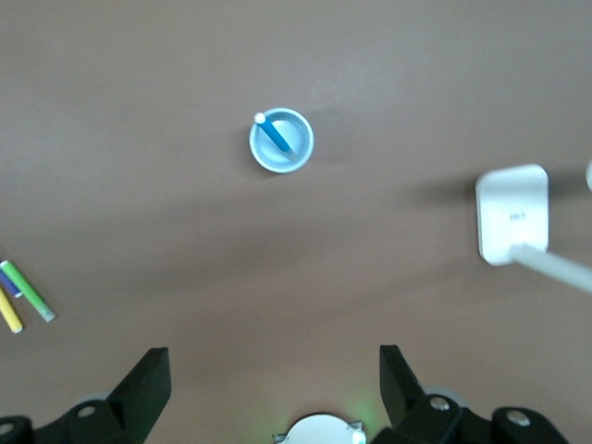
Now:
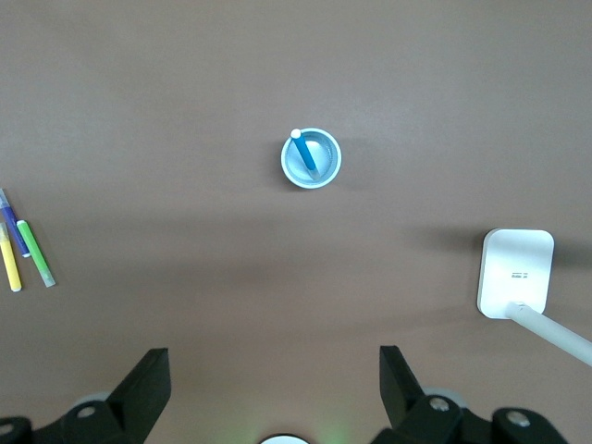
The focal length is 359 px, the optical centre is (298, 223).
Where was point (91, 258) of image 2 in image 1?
[84, 284]
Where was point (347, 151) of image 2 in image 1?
[318, 123]
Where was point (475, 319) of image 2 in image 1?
[480, 268]
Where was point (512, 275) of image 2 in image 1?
[510, 216]
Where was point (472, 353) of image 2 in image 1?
[482, 301]
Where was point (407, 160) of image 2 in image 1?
[382, 120]
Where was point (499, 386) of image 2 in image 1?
[514, 327]
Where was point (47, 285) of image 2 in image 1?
[47, 320]
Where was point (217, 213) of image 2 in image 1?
[200, 213]
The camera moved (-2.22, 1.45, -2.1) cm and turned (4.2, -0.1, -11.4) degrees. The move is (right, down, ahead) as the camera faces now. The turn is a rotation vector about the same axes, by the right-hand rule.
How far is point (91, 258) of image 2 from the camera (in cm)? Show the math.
In image 1: (84, 284)
Lens distortion: small
With the camera's turn undone = (84, 284) rotated by (-4.2, 0.1, 11.4) degrees = (72, 267)
Disparity in x = 72 - 91 = -19 px
Pixels from centre = 72 - 298 = -226 px
Depth = (focal length * move right - pixels from centre * move ahead) / disparity = (359 * (-2.22) - (-226) * (-2.1)) / (-19) = (-796.98 - 474.6) / (-19) = -1271.58 / (-19) = 66.9 cm
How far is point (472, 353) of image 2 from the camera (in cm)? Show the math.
In image 1: (482, 301)
Lens distortion: small
With the camera's turn undone = (482, 301) rotated by (-4.2, 0.1, 11.4) degrees = (465, 365)
Disparity in y = 365 - 353 = 12 px
Pixels from centre = 365 - 223 = 142 px
Depth = (focal length * move down - pixels from centre * move ahead) / disparity = (359 * 1.45 - 142 * (-2.1)) / 12 = (520.55 - (-298.2)) / 12 = 818.75 / 12 = 68.2 cm
